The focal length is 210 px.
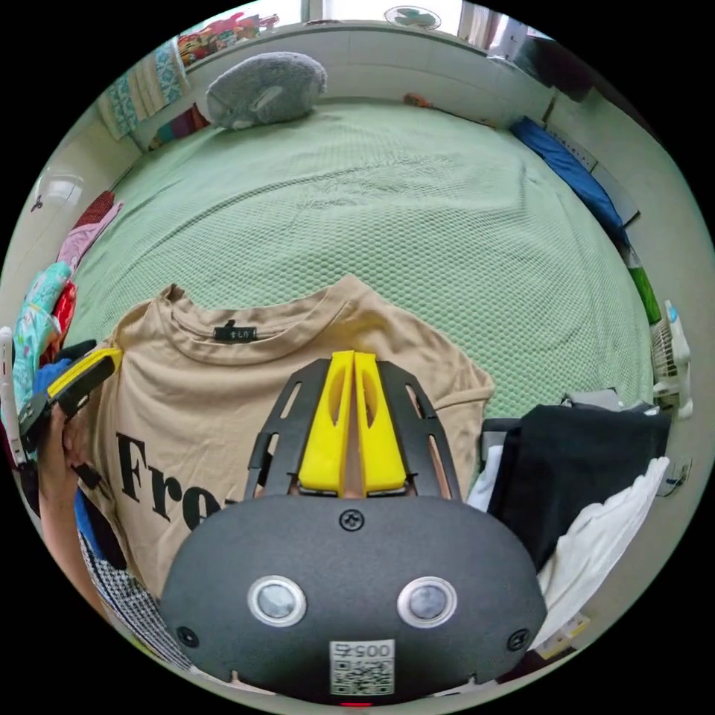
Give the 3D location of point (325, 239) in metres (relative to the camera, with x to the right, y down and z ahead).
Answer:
(-0.040, -0.143, 0.218)

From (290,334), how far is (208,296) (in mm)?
136

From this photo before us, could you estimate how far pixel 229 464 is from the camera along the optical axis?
0.158 metres

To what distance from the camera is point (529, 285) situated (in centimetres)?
21.1

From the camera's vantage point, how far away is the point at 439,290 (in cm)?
20.4

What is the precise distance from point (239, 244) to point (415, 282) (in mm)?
227

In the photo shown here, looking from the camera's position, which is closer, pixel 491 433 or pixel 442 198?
pixel 491 433

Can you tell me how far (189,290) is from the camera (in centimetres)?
20.5

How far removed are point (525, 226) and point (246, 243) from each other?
0.440 metres

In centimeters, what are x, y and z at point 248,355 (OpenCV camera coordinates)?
(-10.0, -0.5, 17.2)

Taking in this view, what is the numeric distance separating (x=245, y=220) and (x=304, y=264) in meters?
0.148

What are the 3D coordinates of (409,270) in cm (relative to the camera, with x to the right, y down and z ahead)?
(5.4, -9.8, 21.0)

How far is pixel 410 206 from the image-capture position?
0.762 feet

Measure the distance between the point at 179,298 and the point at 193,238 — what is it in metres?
0.127

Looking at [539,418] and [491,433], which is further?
[491,433]

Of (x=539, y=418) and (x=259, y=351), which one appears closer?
(x=539, y=418)

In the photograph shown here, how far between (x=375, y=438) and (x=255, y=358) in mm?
143

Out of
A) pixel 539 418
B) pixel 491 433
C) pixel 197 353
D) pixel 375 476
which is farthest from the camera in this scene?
pixel 197 353

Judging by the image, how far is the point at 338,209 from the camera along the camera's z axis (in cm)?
23.4

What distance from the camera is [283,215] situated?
234 mm

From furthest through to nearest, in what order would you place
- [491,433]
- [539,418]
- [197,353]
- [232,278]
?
[232,278], [197,353], [491,433], [539,418]

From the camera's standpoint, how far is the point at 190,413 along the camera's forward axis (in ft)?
0.537

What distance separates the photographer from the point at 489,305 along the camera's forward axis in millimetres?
200
